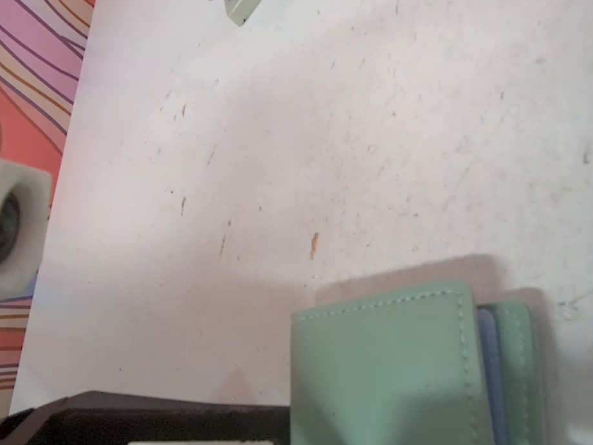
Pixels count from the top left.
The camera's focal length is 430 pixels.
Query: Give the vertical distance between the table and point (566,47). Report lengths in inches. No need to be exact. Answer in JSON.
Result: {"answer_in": 0}
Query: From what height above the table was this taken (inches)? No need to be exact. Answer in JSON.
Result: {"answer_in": 4}
